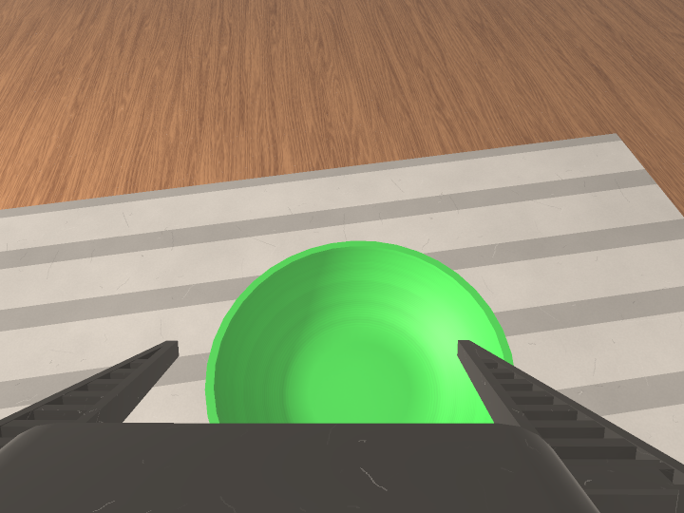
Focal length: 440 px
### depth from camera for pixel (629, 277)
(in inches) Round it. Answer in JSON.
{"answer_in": 8}

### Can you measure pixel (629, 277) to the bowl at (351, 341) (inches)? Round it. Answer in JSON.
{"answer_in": 5}

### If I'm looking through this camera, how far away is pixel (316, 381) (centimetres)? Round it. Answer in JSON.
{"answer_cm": 18}

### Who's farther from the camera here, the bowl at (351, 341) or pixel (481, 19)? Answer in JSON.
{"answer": "pixel (481, 19)"}

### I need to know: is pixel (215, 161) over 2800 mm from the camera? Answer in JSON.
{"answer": false}

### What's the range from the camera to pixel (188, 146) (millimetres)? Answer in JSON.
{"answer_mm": 1500}

